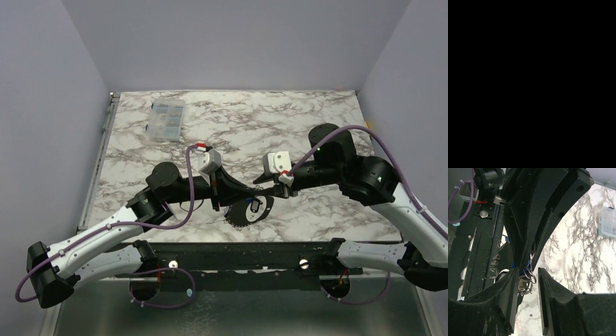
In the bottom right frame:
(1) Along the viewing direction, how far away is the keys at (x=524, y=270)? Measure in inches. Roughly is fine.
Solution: 6in
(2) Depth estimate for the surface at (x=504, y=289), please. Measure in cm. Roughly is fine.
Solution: 9cm
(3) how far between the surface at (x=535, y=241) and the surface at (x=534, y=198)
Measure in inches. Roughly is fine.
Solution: 2in
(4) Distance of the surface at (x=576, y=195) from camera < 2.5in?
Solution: no
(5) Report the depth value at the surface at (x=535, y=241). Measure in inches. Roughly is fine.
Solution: 6in
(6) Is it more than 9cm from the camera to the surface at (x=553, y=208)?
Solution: yes
